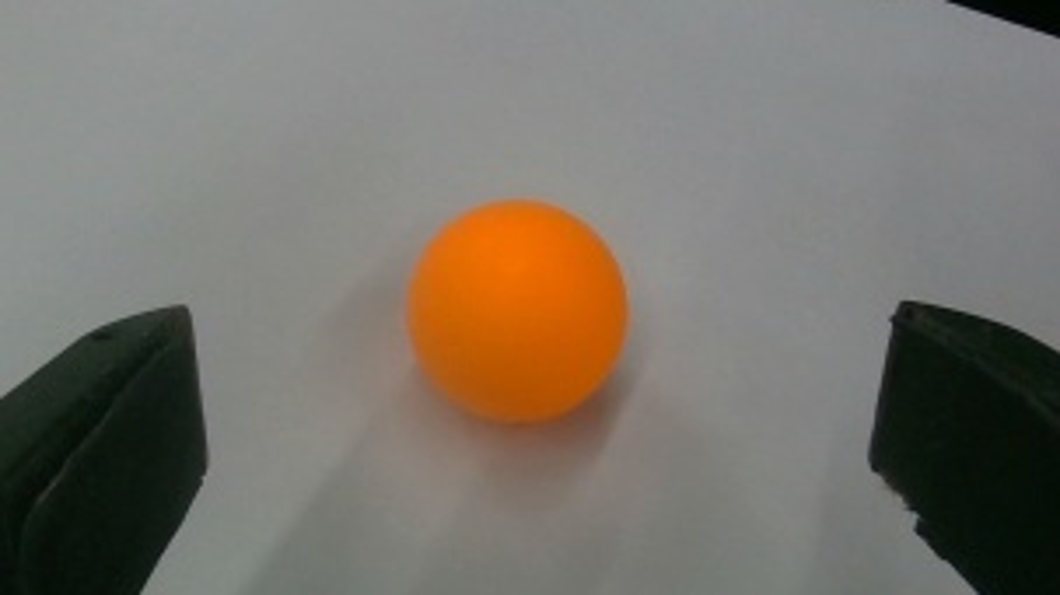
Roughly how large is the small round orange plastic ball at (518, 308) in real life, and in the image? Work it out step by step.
Actual size ≈ 3.7 cm
Edges: (439, 387), (593, 234)
Apparent size = √((593 - 439)² + (387 - 234)²) = 217 px
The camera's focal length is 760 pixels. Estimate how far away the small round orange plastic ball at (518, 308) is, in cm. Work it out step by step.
Distance from the camera = focal length · actual size / apparent size = 760 · 3.7 / 217 = 13.0 cm
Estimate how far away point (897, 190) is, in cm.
20.9
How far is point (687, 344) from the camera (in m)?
0.165
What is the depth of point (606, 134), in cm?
21.0
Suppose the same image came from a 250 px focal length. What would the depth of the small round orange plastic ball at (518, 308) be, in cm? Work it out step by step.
Distance from the camera = focal length · actual size / apparent size = 250 · 3.7 / 217 = 4.3 cm
